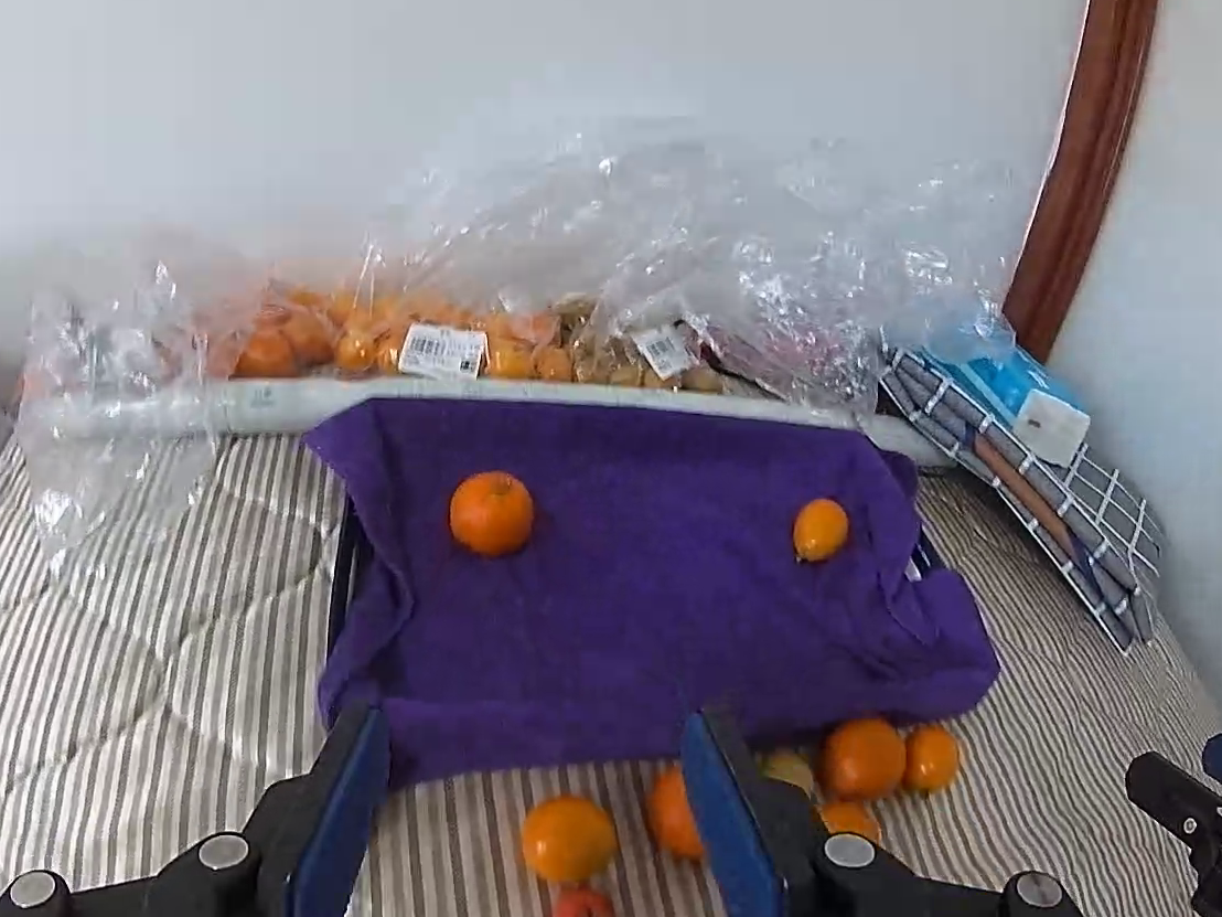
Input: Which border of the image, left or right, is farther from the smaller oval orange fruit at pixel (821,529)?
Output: left
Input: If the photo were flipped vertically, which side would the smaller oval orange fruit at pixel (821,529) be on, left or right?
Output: right
